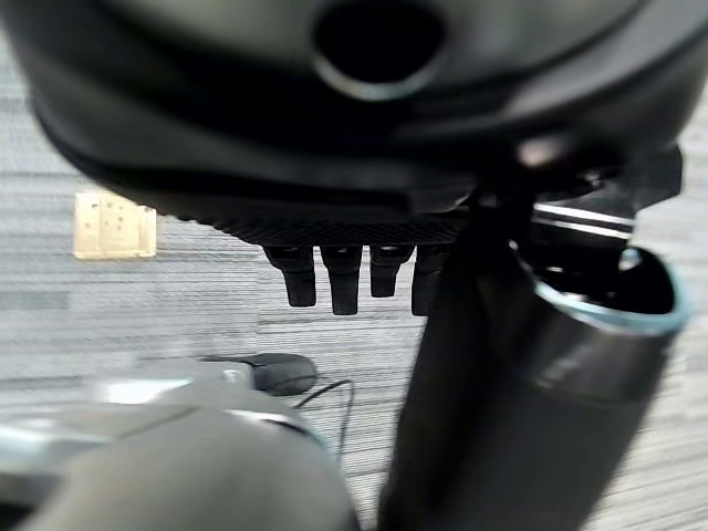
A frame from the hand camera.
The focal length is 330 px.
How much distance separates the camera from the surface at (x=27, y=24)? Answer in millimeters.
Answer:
41 mm
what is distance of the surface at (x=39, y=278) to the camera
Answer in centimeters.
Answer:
51.2 cm
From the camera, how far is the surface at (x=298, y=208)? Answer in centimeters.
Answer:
6.7 cm
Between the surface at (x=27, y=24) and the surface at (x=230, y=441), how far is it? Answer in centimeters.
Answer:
12.7 cm
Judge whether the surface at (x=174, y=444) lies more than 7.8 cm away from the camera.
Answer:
yes
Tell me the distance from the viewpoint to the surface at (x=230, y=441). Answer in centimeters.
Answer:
12.6 cm
